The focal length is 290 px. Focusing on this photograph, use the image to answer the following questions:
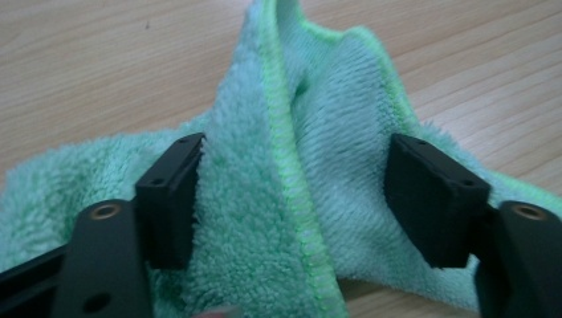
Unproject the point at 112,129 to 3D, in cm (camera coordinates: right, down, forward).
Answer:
(-8.1, -1.4, 13.7)

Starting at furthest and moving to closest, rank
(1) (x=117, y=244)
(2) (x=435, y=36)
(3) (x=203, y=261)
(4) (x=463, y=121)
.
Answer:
(2) (x=435, y=36), (4) (x=463, y=121), (3) (x=203, y=261), (1) (x=117, y=244)

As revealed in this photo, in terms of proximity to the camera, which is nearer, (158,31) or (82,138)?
(82,138)

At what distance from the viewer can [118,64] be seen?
15.5cm

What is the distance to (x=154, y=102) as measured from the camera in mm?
143

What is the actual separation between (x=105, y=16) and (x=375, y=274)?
0.201 m

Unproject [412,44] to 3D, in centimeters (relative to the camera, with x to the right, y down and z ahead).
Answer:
(6.9, -6.0, 15.0)

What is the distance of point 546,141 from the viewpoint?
0.122 m

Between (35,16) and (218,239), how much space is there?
19.8cm

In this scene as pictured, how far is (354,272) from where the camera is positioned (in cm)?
8.8

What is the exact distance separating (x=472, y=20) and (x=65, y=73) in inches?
8.75

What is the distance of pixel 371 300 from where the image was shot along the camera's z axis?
94 millimetres

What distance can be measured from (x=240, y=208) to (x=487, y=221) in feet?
0.200

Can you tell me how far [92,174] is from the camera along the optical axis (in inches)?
3.81

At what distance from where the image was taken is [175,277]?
0.084 meters

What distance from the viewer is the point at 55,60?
160 millimetres

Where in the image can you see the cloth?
(292,172)

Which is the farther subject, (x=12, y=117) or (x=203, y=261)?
(x=12, y=117)
